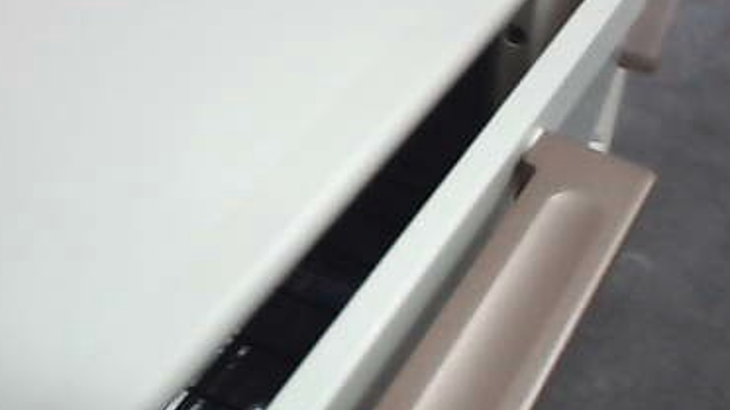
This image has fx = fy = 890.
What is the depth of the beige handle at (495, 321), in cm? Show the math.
True span ≈ 2.1 cm
Opposite edges: (450, 297), (557, 355)
Span in pixels = √((557 − 450)² + (355 − 297)²) = 122 px
Depth = focal length × true span / span in pixels = 890 × 2.1 / 122 = 15.3 cm
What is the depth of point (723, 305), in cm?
40.8
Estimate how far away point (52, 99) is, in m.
0.17
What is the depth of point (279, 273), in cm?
15.0
